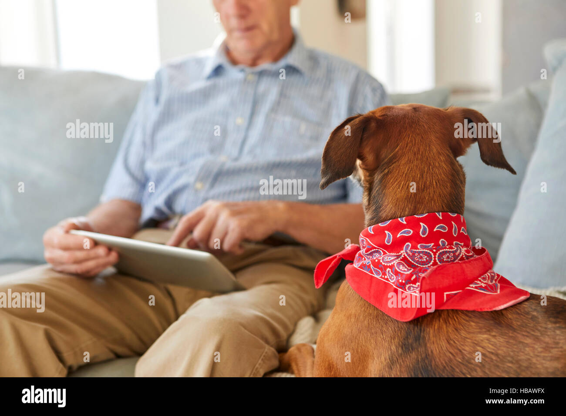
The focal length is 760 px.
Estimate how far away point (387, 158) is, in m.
0.693
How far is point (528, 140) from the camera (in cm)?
114.2
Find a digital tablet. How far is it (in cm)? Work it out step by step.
Pixel: (167, 263)
Opposite edges: (69, 231), (244, 287)
Size in pixels = √((244 − 69)² + (287 − 231)²) = 184 px
Physical size ≈ 23.0 cm
Depth = focal length × physical size ÷ size in pixels = 760 × 23.0 ÷ 184 = 95.0 cm
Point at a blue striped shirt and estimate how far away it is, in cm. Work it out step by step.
Pixel: (237, 132)
Opposite edges: (110, 171), (384, 92)
Size in pixels = √((384 − 110)² + (171 − 92)²) = 285 px
Physical size ≈ 46.1 cm
Depth = focal length × physical size ÷ size in pixels = 760 × 46.1 ÷ 285 = 122.9 cm
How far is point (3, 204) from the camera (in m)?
1.377
